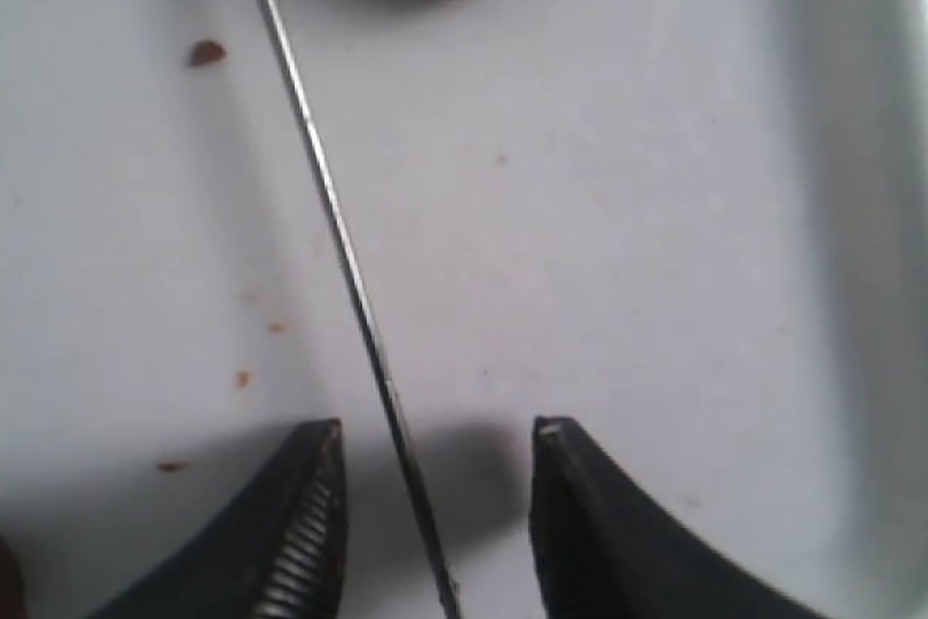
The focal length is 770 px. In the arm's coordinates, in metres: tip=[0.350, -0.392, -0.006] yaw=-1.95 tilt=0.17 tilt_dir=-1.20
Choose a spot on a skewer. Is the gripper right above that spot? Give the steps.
Skewer: pixel (340, 243)
Spot straight below the gripper: (434, 460)
Gap right in the picture ≈ -0.014 m
Gap up in the picture ≈ 0.035 m
Picture right, in the arm's axes = (cos(yaw), sin(yaw)) = (cos(-1.95), sin(-1.95)) = (-0.370, -0.929)
Picture up, in the arm's axes = (-sin(yaw), cos(yaw)) = (0.929, -0.370)
Move = gap right × picture right + gap up × picture up = -0.014 × (-0.370, -0.929) + 0.035 × (0.929, -0.370) = (0.038, 0.000) m
Target = tip + move = (0.350, -0.392) + (0.038, 0.000) = (0.388, -0.392) m
Distance to move = √(0.038² + 0.000²) = 0.038 m
Lined up (within 0.02 m)? 0.038 ≥ 0.02, so no
